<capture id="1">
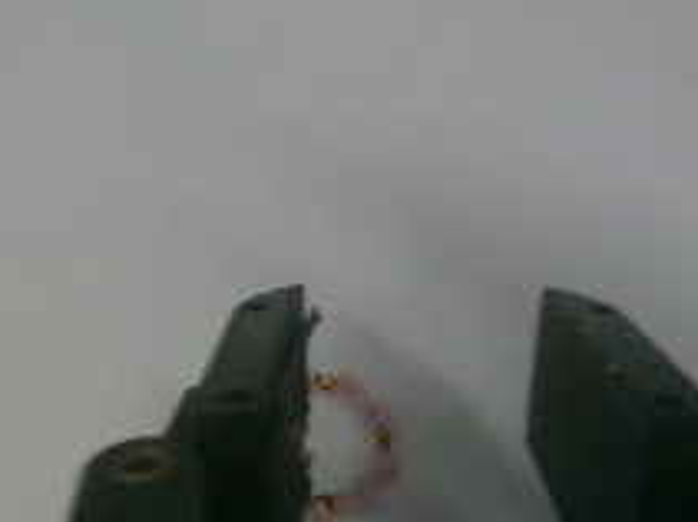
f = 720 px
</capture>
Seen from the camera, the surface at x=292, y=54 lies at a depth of 0.177 metres.
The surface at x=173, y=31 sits 0.187 metres from the camera.
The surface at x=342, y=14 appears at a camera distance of 0.182 metres.
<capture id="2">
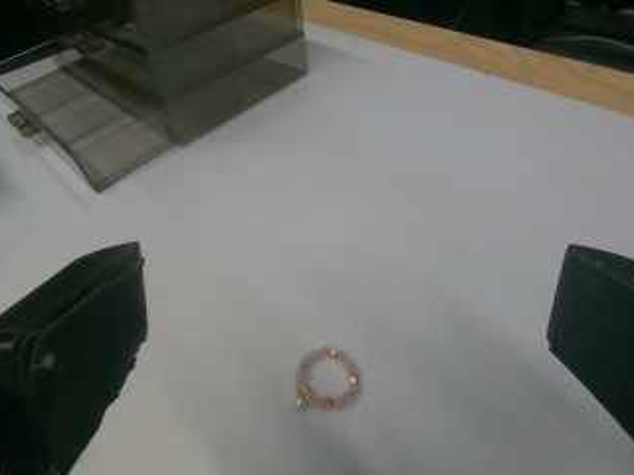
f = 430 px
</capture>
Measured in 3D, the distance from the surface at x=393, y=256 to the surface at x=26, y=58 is 0.418 metres.
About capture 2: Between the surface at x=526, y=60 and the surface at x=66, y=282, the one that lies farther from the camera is the surface at x=526, y=60.
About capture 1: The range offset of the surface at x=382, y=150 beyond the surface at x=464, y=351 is 0.028 metres.
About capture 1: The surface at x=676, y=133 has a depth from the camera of 0.150 metres.
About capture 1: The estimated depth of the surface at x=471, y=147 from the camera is 0.155 metres.
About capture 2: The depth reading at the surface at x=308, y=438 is 0.165 metres.
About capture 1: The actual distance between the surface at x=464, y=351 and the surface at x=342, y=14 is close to 0.096 metres.
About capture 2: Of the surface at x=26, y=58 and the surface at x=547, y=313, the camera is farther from the surface at x=26, y=58.
